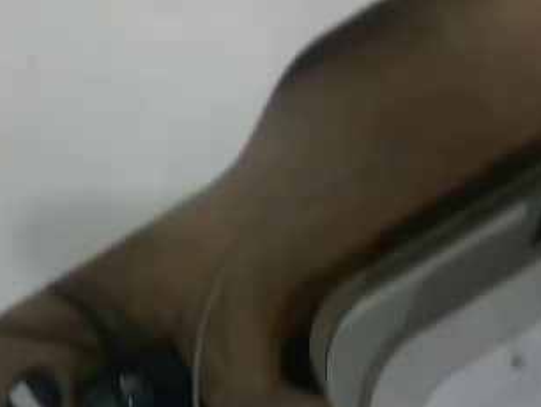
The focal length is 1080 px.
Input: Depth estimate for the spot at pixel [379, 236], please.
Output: about 137.5 centimetres
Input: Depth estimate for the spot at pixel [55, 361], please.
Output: about 131.2 centimetres
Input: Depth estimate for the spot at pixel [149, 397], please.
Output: about 130.3 centimetres
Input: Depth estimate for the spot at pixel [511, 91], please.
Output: about 138.6 centimetres
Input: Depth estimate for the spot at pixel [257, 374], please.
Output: about 136.3 centimetres
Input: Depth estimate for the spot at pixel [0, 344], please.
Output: about 130.0 centimetres
